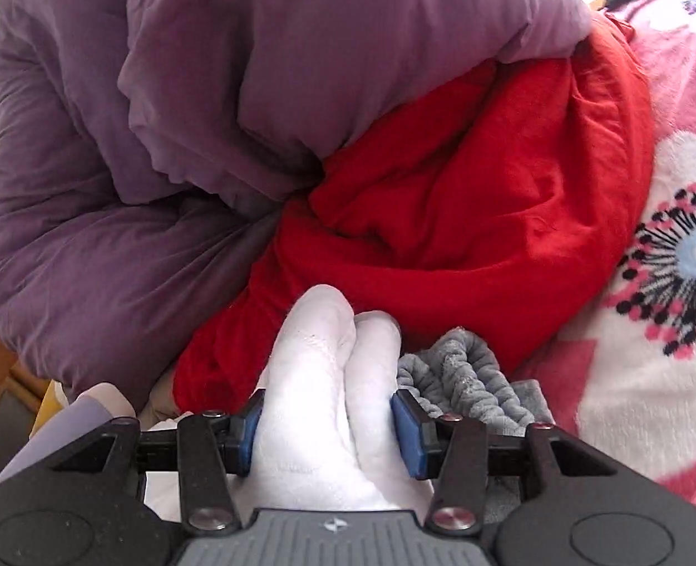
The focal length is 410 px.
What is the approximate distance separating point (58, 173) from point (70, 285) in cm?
14.9

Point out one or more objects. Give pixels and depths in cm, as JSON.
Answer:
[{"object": "big purple duvet", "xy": [248, 91], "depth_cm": 23.2}, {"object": "red garment", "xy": [449, 191], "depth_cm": 23.4}]

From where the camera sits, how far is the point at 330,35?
7.71 inches

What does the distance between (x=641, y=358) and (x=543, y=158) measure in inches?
5.03

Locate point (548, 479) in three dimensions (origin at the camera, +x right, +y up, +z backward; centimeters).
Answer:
(3.7, -3.6, -6.4)

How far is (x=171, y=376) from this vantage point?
1.158ft

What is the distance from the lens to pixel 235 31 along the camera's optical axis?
7.94 inches

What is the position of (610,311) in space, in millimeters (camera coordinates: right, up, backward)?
(141, -14, -190)

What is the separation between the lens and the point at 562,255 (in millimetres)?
187

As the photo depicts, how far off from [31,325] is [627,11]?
91.3 centimetres

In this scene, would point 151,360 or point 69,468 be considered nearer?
point 69,468

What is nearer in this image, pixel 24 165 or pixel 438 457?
pixel 438 457

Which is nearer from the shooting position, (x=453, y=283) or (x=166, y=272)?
(x=453, y=283)

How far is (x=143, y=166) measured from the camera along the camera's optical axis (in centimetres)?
39.6

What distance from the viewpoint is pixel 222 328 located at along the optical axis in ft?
1.101

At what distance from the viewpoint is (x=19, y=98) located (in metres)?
0.343

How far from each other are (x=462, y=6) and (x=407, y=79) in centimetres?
5.5

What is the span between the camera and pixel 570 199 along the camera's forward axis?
0.670 ft
